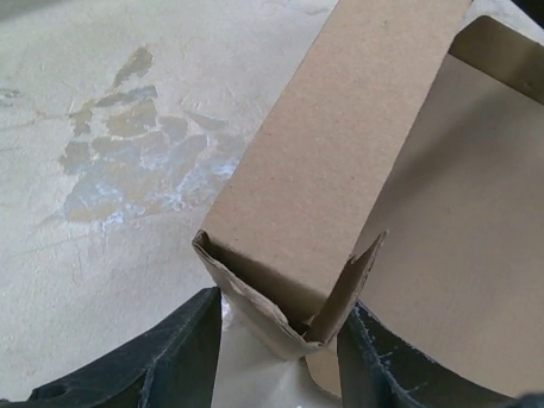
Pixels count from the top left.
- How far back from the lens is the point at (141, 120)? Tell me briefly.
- It's roughly 10.1 inches from the lens.
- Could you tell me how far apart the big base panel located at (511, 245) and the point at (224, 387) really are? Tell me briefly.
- The distance is about 6.7 inches.
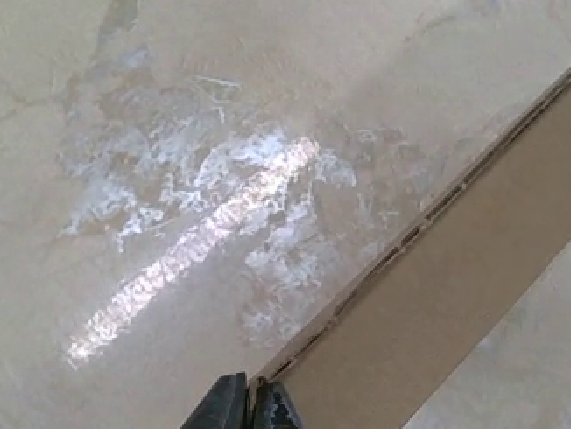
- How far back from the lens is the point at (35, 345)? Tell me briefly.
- It's roughly 10.4 inches from the lens.
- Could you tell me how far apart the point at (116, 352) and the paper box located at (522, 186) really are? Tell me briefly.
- The distance is about 6.7 inches.
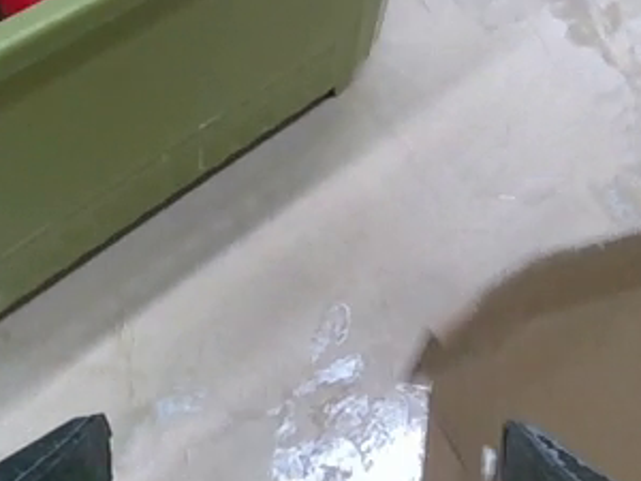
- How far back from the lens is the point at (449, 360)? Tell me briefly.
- It's roughly 7.6 inches from the lens.
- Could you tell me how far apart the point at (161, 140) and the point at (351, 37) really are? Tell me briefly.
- The distance is about 4.3 inches.
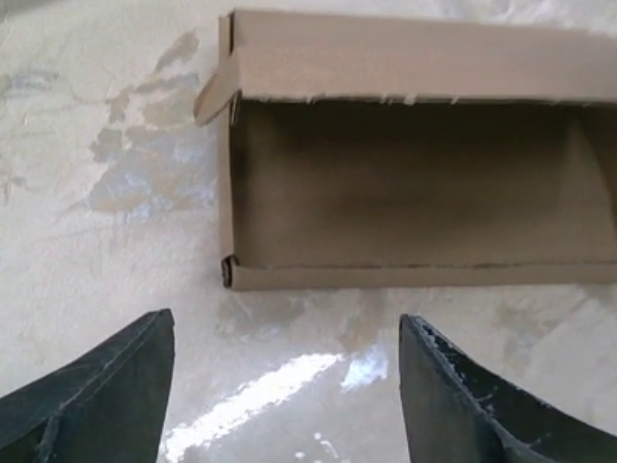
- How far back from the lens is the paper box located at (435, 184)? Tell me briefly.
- It's roughly 11.8 inches from the lens.
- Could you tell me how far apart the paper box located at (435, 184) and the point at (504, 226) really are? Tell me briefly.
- The distance is about 1.5 inches.
